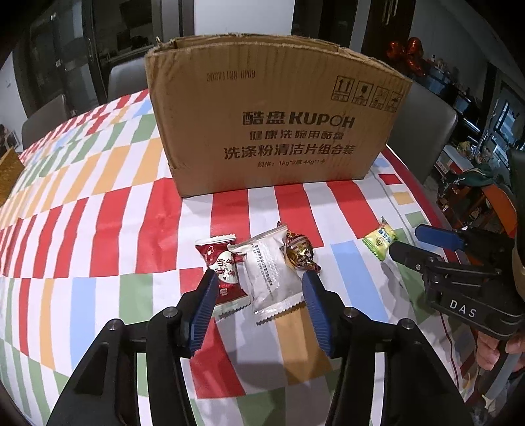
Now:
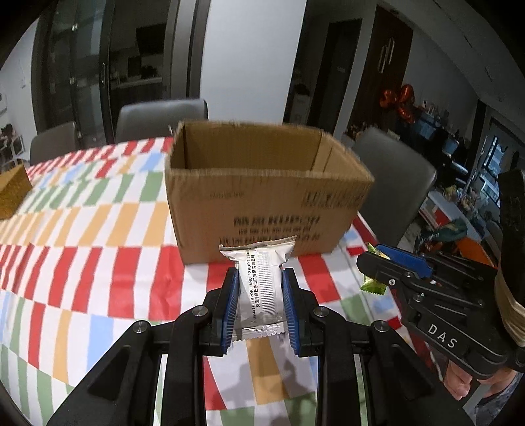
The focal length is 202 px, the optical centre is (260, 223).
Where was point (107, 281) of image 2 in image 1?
[90, 233]
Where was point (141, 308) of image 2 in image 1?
[128, 258]
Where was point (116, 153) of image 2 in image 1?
[108, 109]
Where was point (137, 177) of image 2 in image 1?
[129, 123]
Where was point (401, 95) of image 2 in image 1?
[409, 48]
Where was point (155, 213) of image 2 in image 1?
[148, 150]
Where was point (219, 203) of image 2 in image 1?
[220, 89]
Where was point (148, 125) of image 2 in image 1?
[142, 79]
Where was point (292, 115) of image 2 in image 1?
hidden
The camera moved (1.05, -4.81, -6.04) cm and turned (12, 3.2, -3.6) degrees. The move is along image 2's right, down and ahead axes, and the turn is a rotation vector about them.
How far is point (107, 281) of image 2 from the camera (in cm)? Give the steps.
Same point in image 1: (90, 233)
Lens distortion: too large to triangulate
Depth by eye ≈ 21.4 cm
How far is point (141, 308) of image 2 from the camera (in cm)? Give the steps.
Same point in image 1: (128, 258)
Lens distortion: too large to triangulate
Depth by eye ≈ 20.2 cm
